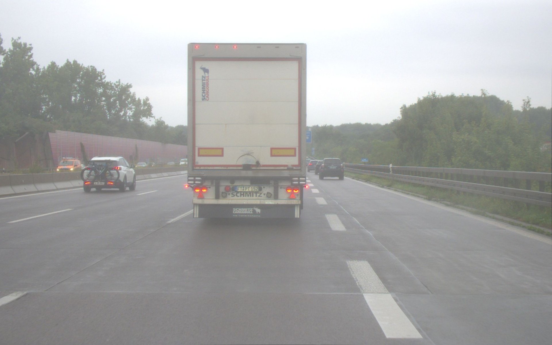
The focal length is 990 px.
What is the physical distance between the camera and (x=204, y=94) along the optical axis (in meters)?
20.5

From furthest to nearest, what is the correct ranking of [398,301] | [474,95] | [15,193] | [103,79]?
[474,95], [15,193], [103,79], [398,301]

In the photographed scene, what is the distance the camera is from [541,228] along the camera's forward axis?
67.1ft

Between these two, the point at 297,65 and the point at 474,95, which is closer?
the point at 297,65

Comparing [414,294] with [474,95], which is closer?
[414,294]

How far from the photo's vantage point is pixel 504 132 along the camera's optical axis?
5876 centimetres

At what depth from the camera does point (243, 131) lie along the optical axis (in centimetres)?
2052

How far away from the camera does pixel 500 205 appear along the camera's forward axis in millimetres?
25910

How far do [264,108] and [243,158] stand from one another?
3.65 ft

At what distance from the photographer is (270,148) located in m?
20.5

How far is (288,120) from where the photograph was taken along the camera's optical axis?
2048 centimetres

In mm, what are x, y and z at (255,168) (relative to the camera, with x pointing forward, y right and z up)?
(20340, -411, 91)

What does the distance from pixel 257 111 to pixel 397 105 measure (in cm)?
290

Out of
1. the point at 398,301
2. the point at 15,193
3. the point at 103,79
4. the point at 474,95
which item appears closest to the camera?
the point at 398,301

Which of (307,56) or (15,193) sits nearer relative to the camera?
(307,56)

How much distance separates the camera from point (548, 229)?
20108 mm

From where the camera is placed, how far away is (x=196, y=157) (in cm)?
2054

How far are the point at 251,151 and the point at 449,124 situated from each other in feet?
174

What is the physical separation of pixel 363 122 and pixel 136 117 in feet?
15.4

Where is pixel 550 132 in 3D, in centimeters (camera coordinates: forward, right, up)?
(5737, 1597, 230)

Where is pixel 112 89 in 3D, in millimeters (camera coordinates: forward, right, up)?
(20296, -3355, 1700)

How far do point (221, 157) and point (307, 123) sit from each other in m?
1.92

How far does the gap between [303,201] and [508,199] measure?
9.51m
